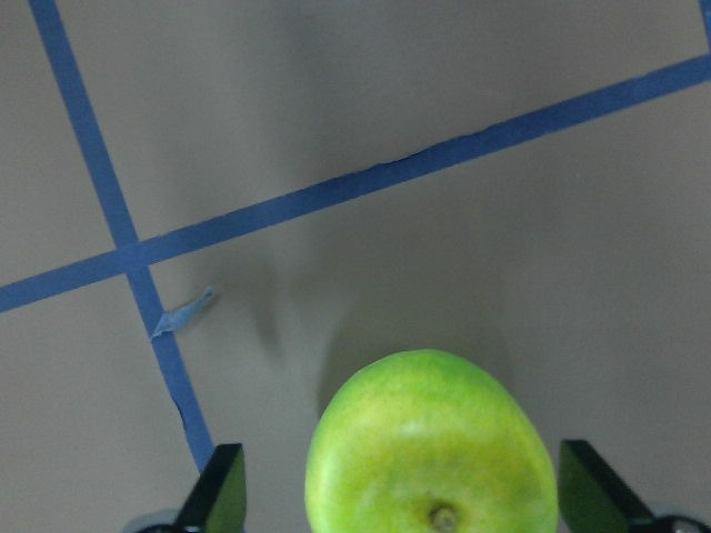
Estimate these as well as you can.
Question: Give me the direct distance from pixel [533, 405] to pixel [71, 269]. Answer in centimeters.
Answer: 19 centimeters

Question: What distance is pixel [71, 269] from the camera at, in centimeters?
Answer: 20 centimeters

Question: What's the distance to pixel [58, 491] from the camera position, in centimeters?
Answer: 21 centimeters

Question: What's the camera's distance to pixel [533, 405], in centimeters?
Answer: 21 centimeters

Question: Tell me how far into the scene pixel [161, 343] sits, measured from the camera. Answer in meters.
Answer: 0.20 meters

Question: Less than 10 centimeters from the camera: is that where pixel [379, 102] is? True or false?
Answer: False

